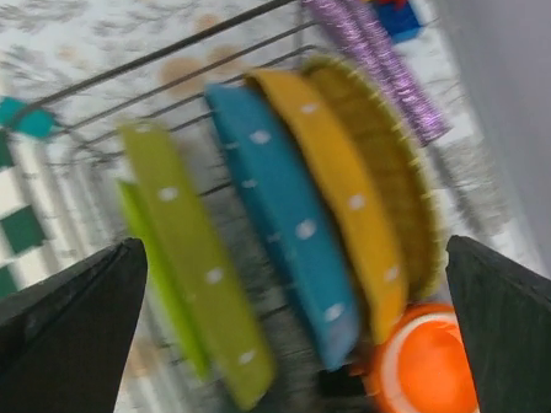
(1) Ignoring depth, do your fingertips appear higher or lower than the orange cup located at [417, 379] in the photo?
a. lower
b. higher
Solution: b
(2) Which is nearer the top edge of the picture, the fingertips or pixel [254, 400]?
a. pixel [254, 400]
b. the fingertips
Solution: b
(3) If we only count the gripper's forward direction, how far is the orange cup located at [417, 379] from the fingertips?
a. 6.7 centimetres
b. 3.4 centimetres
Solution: b
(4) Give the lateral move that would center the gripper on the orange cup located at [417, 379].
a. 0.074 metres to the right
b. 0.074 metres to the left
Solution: a
